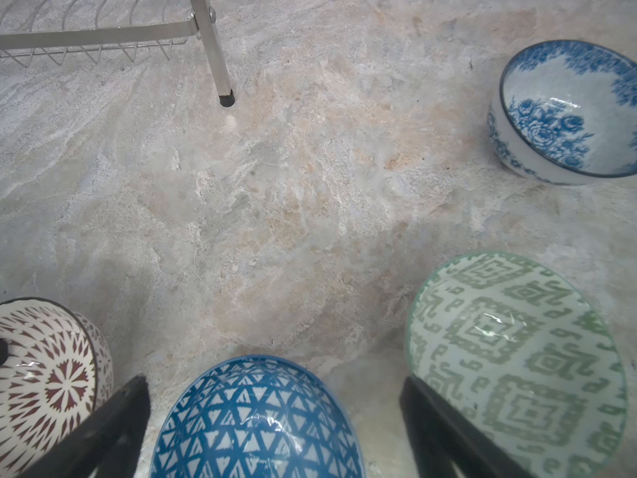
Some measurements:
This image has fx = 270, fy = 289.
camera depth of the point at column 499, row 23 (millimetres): 339
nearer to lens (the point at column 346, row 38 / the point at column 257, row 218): point at column 257, row 218
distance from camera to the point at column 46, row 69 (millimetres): 268
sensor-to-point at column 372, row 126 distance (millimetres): 283
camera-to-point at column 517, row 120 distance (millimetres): 284
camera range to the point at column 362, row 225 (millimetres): 250
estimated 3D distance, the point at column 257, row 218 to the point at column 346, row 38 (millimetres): 228
